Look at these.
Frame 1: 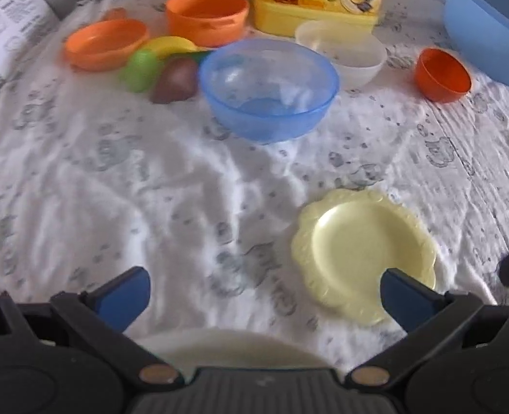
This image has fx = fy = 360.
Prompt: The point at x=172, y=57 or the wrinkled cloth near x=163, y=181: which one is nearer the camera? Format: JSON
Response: {"answer": "wrinkled cloth near x=163, y=181"}

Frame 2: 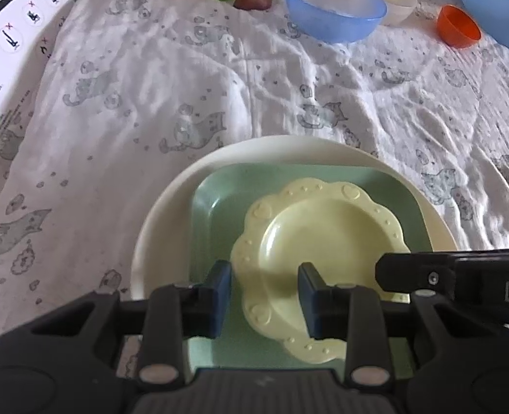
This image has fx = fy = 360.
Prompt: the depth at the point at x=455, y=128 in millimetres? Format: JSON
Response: {"answer_mm": 299}

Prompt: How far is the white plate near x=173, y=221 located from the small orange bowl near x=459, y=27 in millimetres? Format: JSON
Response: {"answer_mm": 458}

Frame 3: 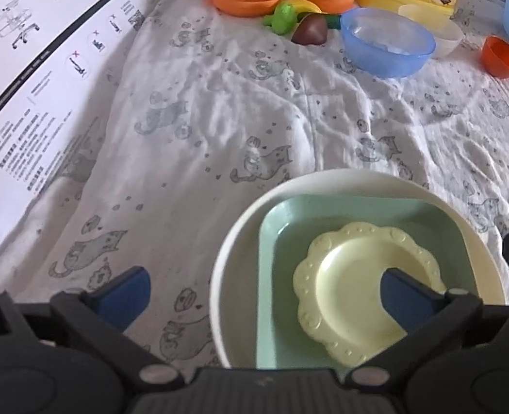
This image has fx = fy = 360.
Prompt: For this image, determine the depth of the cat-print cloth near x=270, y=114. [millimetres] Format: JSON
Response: {"answer_mm": 308}

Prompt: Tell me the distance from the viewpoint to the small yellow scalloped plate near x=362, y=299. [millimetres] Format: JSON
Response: {"answer_mm": 208}

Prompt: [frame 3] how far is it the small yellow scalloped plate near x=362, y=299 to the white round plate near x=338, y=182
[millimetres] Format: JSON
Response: {"answer_mm": 84}

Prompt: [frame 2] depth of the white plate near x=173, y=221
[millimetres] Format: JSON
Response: {"answer_mm": 195}

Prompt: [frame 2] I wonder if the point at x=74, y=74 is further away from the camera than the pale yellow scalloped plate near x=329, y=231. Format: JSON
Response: {"answer": true}

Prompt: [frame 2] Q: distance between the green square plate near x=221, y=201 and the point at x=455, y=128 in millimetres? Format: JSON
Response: {"answer_mm": 238}

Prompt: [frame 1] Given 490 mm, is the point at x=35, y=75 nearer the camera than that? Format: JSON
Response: {"answer": true}

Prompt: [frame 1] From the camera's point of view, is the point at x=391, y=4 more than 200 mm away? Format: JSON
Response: {"answer": true}

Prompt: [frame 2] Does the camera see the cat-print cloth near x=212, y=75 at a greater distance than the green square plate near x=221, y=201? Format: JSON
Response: {"answer": true}

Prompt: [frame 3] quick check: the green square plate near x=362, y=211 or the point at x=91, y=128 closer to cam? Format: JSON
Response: {"answer": "green square plate near x=362, y=211"}

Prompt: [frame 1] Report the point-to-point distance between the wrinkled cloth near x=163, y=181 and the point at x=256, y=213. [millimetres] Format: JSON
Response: {"answer_mm": 70}

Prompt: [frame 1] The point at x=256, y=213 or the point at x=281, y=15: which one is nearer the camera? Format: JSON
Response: {"answer": "point at x=256, y=213"}

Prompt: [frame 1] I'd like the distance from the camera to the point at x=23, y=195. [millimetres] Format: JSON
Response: {"answer_mm": 238}

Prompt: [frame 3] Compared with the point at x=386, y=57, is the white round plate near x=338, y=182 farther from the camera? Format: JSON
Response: {"answer": false}

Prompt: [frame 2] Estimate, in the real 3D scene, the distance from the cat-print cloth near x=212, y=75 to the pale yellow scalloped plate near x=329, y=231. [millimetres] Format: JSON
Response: {"answer_mm": 173}

